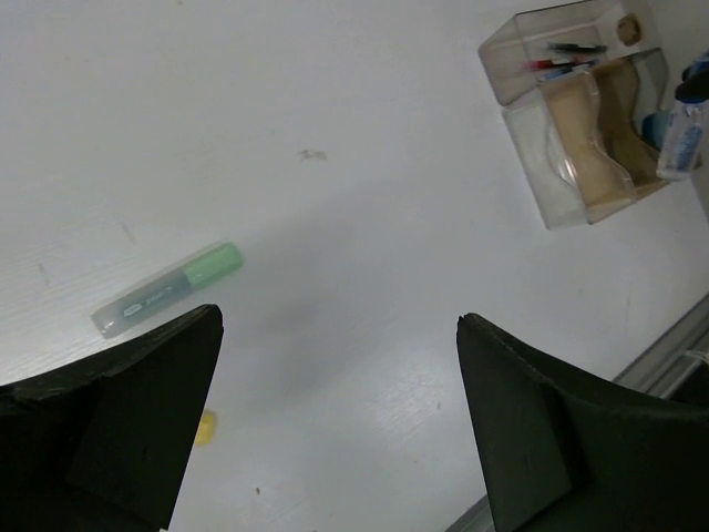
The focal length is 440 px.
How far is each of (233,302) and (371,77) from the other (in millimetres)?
267

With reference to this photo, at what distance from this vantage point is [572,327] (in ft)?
1.70

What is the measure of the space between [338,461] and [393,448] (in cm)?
5.6

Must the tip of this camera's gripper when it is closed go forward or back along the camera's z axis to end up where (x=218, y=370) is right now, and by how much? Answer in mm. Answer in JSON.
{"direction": "forward", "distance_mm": 208}

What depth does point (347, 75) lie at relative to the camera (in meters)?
0.43

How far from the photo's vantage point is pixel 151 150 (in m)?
0.35

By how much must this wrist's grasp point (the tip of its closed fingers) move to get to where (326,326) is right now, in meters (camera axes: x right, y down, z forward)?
(-0.020, 0.035, 0.249)

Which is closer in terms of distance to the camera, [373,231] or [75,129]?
[75,129]

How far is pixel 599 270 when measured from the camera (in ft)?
1.80

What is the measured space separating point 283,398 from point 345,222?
0.558ft

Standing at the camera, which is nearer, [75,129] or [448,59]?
[75,129]

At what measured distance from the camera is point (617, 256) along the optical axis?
1.853ft

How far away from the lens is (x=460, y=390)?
448mm

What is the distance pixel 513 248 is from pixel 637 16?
359mm

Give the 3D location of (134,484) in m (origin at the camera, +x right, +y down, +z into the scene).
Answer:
(-0.048, 0.047, 0.094)

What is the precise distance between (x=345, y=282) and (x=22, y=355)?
0.26 meters

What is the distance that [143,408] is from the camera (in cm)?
9.8

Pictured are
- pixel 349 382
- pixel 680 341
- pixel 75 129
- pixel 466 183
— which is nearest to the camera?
pixel 75 129

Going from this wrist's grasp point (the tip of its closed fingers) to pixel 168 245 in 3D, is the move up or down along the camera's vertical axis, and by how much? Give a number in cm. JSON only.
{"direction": "up", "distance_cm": 3.7}

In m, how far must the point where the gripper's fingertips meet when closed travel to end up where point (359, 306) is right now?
0.27

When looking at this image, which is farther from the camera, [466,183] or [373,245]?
[466,183]

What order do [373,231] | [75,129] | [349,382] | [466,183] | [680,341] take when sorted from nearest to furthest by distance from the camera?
1. [75,129]
2. [349,382]
3. [373,231]
4. [466,183]
5. [680,341]

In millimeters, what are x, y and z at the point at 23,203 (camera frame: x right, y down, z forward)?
(-243, -49, 316)

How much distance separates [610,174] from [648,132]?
6.2 centimetres

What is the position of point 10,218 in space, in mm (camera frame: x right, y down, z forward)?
(-250, -37, 312)

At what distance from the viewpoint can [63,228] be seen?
0.33m

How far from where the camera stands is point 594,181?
0.56 metres
